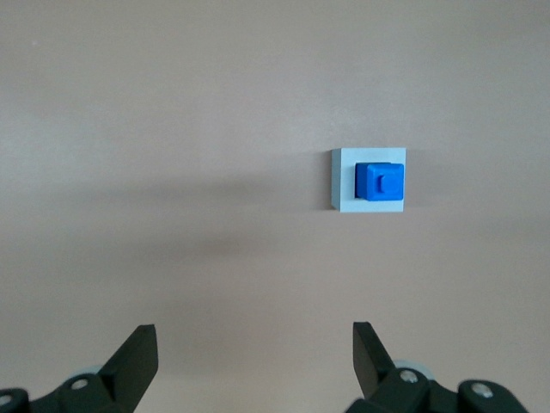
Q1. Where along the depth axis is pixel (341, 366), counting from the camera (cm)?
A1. 58.8 centimetres

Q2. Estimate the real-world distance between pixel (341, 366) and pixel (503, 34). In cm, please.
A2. 60.7 centimetres

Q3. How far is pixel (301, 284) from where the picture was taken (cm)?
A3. 56.7 centimetres

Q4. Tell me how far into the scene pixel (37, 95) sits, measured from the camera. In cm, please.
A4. 51.9 centimetres

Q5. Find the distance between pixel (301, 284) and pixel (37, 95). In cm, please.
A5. 52.3 centimetres

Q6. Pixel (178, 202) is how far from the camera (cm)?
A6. 54.7 centimetres

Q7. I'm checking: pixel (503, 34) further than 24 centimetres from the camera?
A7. yes

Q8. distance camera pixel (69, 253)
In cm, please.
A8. 55.6 centimetres

